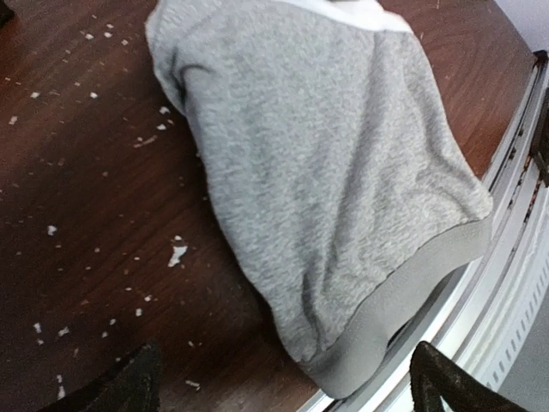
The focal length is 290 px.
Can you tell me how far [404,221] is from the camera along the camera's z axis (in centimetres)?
14.7

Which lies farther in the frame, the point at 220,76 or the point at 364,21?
the point at 364,21

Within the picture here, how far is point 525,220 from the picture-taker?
0.687 ft

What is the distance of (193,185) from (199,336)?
0.07 m

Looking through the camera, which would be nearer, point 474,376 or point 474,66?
point 474,376

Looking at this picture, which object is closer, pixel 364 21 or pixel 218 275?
pixel 218 275

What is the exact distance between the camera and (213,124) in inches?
4.49

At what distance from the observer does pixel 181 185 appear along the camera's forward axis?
130 mm

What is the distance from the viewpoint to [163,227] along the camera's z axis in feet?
0.41

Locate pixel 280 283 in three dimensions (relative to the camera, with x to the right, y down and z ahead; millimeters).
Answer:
(-1, 31, 127)

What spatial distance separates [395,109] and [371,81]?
0.070 ft

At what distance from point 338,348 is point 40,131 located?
0.622ft

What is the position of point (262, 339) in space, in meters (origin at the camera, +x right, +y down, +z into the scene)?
(-0.010, 0.061, 0.132)

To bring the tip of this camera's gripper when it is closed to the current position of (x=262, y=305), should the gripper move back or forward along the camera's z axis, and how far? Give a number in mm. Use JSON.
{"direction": "forward", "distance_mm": 41}

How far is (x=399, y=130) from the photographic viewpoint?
0.505ft

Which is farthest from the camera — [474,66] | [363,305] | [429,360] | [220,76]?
[474,66]

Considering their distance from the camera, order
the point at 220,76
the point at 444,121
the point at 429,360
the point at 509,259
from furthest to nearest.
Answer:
the point at 509,259 > the point at 444,121 > the point at 220,76 > the point at 429,360

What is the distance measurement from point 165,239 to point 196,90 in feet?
0.22

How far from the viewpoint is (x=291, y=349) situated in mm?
127

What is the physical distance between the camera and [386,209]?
14.5 cm

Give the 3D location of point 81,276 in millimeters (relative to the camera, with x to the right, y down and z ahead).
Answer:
(-95, 29, 111)

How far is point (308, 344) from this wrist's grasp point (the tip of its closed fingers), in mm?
37

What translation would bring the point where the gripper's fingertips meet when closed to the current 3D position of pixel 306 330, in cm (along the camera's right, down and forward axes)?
(1.0, 0.3, 3.5)

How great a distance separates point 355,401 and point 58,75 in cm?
26.1

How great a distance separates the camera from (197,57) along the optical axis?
0.11m

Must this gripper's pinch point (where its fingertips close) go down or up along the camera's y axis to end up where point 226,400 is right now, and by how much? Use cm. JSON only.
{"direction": "down", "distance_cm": 4.1}

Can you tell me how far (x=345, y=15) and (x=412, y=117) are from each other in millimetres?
76
